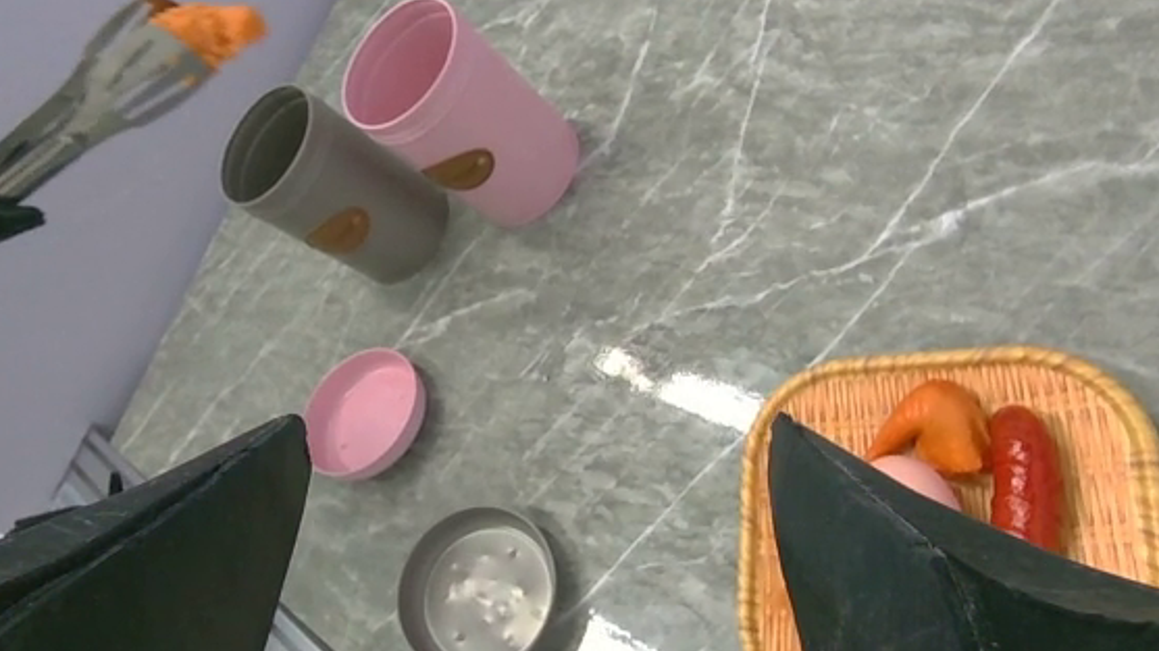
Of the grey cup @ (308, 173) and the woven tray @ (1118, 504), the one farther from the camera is the grey cup.
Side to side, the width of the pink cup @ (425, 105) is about 97 mm.
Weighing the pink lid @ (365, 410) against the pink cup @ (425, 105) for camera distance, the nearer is the pink cup.
